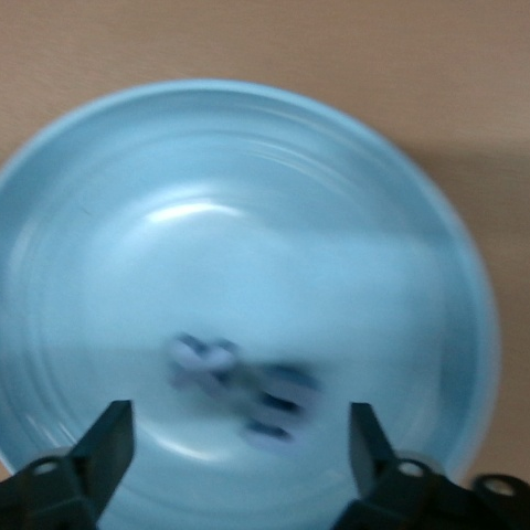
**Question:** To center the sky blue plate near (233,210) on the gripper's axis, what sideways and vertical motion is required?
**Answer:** 0.3 centimeters left / 8.5 centimeters up

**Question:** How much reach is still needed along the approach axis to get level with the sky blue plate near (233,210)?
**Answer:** 0.7 centimeters

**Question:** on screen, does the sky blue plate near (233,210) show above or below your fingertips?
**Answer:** above

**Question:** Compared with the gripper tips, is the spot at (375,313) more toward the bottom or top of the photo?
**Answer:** top

